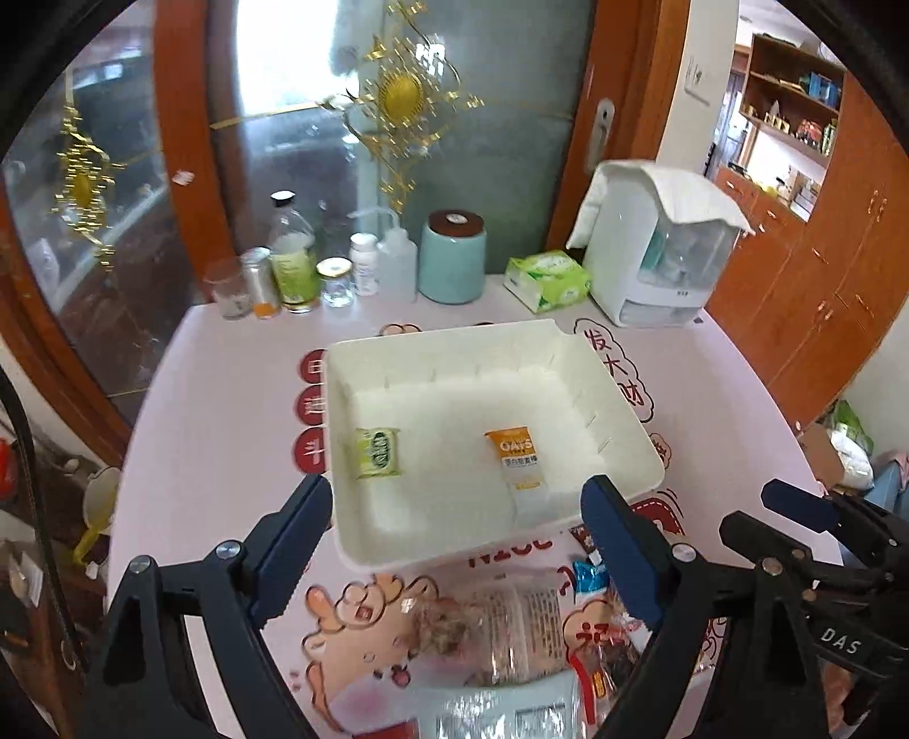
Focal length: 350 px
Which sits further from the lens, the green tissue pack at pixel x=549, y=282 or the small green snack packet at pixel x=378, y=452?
green tissue pack

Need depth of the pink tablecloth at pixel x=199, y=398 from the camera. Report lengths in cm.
40.7

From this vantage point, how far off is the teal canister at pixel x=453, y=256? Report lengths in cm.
50.4

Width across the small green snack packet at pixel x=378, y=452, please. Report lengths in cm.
4.4

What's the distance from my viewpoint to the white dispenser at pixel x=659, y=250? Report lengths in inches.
18.5

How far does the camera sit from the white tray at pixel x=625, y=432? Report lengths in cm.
35.5

